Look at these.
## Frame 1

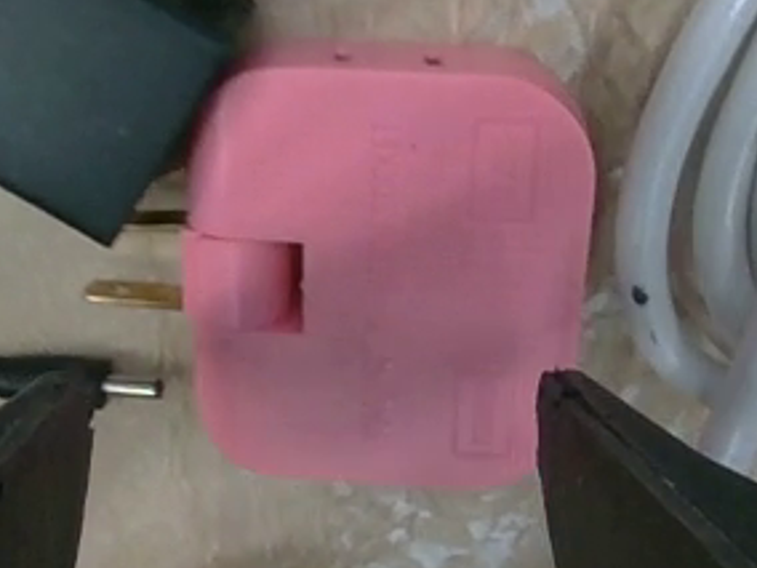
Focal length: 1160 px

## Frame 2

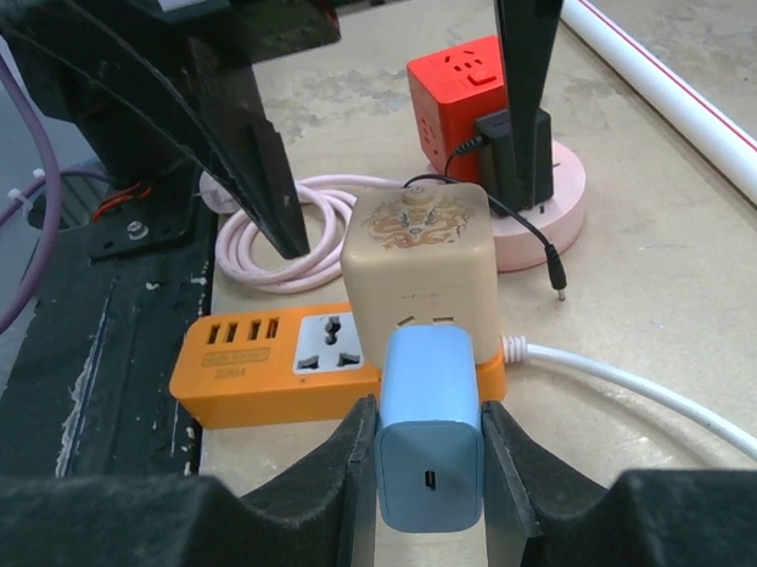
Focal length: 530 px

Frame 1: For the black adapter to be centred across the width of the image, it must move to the right.
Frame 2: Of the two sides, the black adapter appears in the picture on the right.
